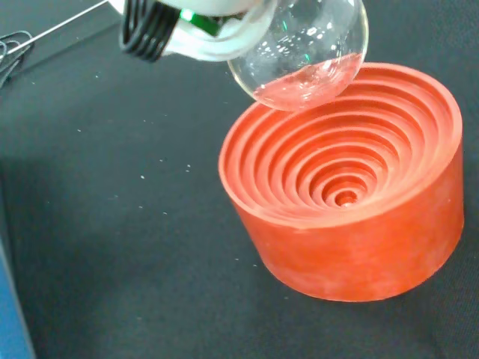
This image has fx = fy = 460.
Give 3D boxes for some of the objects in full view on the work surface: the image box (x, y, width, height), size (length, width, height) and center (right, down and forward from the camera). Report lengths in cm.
1. red round flask stand: [219, 63, 245, 238]; [9.0, 8.2, 5.2]; [4.5, 0.3, 19.3] cm

